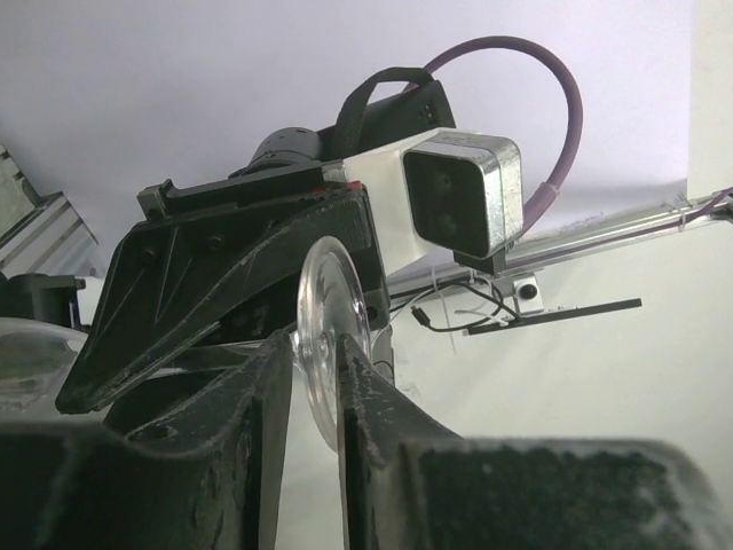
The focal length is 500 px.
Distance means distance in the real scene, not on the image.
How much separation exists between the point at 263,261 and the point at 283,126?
520mm

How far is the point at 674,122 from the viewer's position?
68.8cm

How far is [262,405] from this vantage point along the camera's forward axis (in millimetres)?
92

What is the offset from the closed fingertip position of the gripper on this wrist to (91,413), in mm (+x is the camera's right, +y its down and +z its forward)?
(-71, 25, 1)

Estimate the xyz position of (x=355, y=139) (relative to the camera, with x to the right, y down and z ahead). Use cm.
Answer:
(-0.6, -7.1, 25.8)

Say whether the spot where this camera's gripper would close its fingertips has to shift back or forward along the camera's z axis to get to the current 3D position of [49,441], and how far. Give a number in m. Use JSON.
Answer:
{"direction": "back", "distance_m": 0.116}

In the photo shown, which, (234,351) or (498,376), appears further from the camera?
(498,376)

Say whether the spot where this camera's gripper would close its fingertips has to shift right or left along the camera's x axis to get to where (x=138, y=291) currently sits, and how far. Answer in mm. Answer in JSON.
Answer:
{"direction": "left", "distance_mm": 69}

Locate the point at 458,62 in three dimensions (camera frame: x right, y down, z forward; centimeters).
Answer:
(11.3, -26.4, 62.1)

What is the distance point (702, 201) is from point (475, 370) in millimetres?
591

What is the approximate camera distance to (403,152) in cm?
20.1

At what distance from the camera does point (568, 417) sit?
1.277 m

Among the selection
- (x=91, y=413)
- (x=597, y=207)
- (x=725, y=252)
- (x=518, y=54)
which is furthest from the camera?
(x=725, y=252)

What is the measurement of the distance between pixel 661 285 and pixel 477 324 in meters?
0.615

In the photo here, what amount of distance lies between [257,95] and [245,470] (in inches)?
24.42

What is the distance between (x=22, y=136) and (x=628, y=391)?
1342mm

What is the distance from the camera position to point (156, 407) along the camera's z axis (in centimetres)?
16.6

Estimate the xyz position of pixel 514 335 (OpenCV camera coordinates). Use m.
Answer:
(0.326, 0.133, 1.116)

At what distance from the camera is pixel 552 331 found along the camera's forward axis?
3.664 ft

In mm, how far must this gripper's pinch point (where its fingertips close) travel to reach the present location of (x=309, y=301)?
11

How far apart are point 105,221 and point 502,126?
0.582 meters

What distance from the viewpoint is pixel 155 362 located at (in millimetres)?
156

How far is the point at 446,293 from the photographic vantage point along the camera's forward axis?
29.56 inches

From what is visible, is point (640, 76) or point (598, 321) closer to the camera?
point (640, 76)

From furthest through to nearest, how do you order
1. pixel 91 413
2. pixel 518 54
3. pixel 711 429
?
pixel 711 429, pixel 518 54, pixel 91 413

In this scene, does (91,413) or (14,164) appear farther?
(14,164)

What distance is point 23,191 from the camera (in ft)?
2.092
